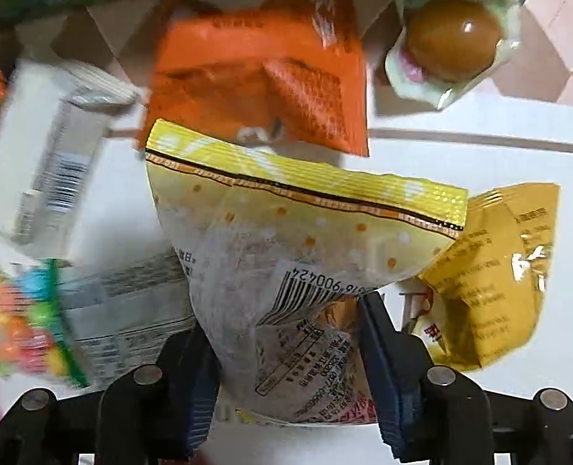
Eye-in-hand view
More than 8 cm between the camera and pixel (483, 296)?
Yes.

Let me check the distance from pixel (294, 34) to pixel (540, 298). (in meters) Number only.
0.152

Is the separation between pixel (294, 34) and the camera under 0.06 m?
No.

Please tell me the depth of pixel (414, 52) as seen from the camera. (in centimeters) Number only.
13.1

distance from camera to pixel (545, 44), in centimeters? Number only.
12.5

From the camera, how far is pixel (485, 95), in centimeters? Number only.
13.3

